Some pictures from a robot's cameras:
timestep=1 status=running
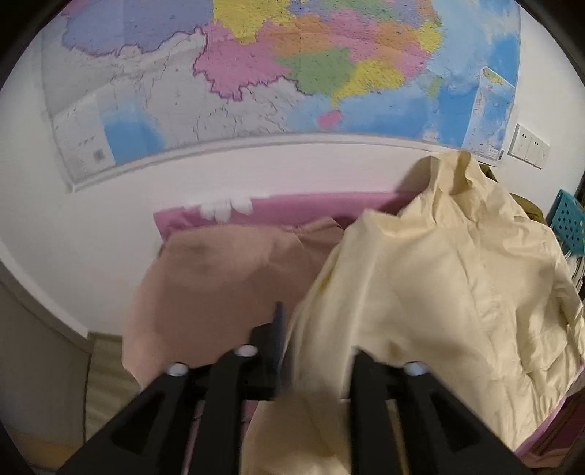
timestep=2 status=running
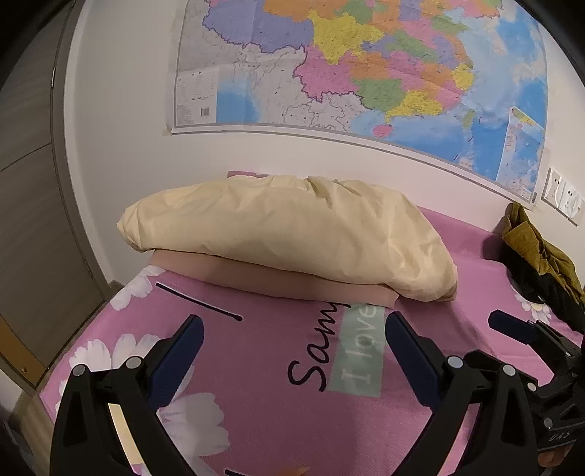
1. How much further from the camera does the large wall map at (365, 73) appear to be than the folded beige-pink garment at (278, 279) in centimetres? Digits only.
5.7
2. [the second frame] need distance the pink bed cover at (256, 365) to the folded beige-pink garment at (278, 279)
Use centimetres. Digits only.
9.1
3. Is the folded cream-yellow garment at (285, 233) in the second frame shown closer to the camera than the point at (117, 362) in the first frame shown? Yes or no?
Yes
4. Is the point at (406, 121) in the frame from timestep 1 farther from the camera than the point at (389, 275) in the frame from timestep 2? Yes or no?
Yes
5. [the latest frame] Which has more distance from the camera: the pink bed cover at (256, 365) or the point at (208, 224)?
point at (208, 224)
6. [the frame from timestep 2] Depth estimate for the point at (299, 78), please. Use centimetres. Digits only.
32.5
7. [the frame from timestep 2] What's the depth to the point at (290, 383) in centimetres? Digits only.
16.4
